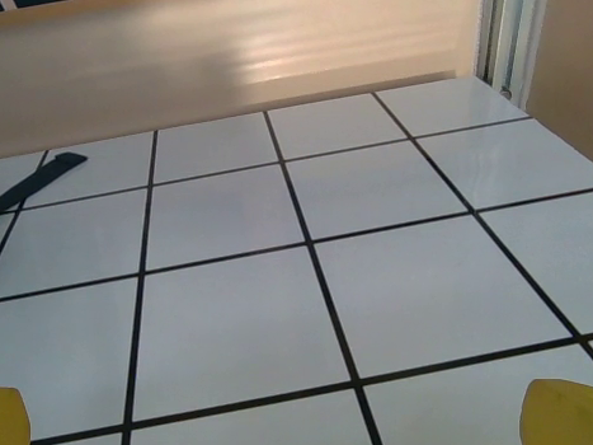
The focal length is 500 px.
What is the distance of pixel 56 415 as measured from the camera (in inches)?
8.42

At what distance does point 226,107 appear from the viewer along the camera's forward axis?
48.3 centimetres

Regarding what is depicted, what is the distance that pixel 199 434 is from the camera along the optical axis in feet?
0.664

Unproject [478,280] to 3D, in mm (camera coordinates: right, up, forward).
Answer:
(92, -29, 261)

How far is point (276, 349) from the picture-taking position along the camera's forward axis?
0.772 ft

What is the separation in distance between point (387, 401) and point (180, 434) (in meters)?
0.087

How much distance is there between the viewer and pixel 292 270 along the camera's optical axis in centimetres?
27.9

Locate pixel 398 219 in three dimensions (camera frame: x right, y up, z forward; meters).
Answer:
(0.061, 0.002, 0.308)

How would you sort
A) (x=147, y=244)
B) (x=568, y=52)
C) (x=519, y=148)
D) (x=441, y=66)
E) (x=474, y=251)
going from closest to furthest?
(x=474, y=251), (x=147, y=244), (x=519, y=148), (x=568, y=52), (x=441, y=66)

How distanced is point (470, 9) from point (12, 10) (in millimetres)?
412

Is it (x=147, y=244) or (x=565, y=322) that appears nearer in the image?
(x=565, y=322)

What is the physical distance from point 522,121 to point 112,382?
0.343 metres

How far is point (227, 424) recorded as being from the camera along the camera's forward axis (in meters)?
0.205

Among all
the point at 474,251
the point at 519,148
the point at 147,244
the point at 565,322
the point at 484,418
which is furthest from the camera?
the point at 519,148

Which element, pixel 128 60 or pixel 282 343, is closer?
pixel 282 343

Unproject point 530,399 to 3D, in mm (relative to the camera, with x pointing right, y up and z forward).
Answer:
(42, -32, 93)

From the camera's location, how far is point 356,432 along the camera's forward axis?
198mm

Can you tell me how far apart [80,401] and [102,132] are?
31.8 cm

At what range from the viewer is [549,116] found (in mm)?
463

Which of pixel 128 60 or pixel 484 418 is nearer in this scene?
pixel 484 418

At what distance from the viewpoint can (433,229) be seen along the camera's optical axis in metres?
0.298

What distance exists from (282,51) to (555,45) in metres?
0.235

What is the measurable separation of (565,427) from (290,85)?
17.22 inches
